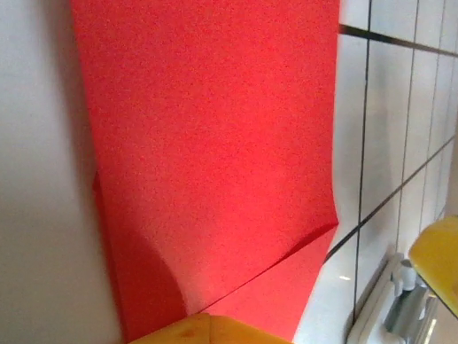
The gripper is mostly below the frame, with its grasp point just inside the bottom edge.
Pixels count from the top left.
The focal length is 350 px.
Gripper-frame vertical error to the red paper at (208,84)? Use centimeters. 6.1 centimeters up.
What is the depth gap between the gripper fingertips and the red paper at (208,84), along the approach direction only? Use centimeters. About 2.1 centimeters.
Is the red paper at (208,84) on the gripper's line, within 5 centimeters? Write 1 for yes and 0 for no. 0
